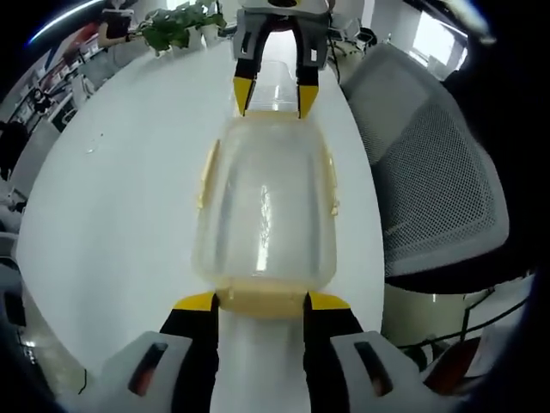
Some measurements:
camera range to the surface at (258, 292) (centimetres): 11
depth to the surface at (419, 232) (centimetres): 17
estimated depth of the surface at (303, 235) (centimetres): 18
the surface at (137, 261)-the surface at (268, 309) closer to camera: surface at (268, 309)
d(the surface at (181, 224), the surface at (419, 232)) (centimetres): 29
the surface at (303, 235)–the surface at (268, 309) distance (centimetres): 8
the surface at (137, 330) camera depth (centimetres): 14
